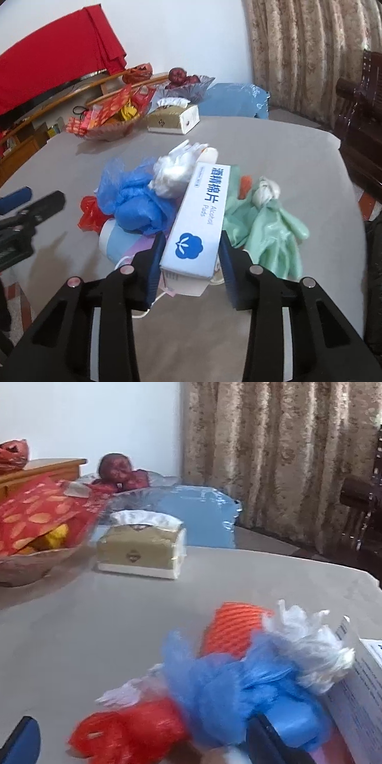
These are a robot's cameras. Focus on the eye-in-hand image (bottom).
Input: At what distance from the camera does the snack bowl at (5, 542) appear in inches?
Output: 13.9 inches
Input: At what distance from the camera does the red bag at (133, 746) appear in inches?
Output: 7.1 inches
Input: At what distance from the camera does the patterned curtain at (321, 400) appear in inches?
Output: 67.3 inches
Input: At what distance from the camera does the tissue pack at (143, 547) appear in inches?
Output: 17.1 inches
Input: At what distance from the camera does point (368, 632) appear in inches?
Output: 14.7 inches
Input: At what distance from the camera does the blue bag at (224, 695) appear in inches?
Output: 6.6 inches
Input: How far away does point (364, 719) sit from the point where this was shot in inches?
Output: 6.6 inches
